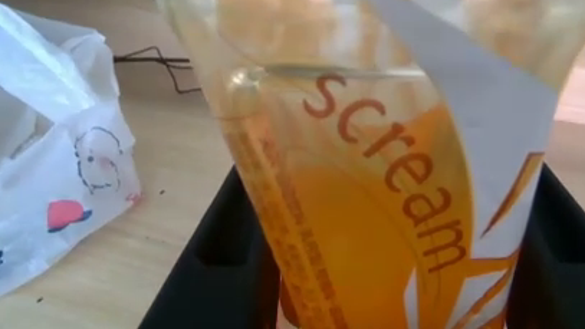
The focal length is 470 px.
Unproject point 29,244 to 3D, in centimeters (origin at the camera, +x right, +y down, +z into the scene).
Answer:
(-18.2, 5.6, 35.4)

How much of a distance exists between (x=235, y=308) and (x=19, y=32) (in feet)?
1.538

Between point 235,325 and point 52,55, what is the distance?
44.1cm

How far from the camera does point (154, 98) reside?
2.068 feet

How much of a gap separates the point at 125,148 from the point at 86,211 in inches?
3.24

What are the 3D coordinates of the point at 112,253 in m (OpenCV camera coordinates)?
(-0.135, 0.067, 0.378)

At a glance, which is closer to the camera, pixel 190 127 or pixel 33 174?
pixel 33 174

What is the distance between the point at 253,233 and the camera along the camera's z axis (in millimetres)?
88

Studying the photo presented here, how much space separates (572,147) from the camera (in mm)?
524

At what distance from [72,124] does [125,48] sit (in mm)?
385

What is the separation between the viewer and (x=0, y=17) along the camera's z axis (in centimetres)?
45.9

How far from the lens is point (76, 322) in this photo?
32.2 centimetres

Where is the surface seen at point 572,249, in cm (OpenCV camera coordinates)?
(5.0, 1.5, 7.9)

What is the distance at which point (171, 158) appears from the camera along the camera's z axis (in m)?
0.502

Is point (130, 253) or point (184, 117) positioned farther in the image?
point (184, 117)

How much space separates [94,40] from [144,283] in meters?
0.281

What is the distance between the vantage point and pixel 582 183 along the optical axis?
1.499ft

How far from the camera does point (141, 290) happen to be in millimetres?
344

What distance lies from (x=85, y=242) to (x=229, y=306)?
35.3cm

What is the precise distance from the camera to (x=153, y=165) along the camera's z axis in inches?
19.32
